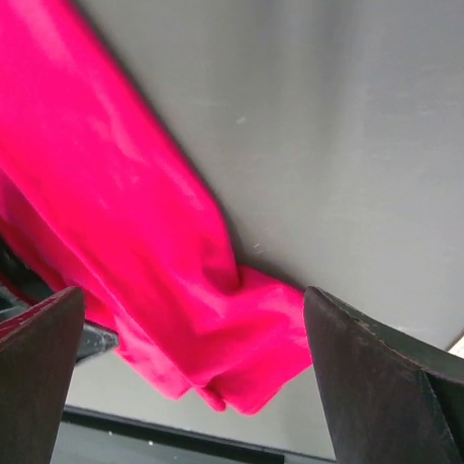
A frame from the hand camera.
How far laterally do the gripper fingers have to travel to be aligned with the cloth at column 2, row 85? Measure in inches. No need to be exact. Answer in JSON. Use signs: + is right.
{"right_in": -5}
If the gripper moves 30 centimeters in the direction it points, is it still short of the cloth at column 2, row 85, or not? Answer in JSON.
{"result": false}
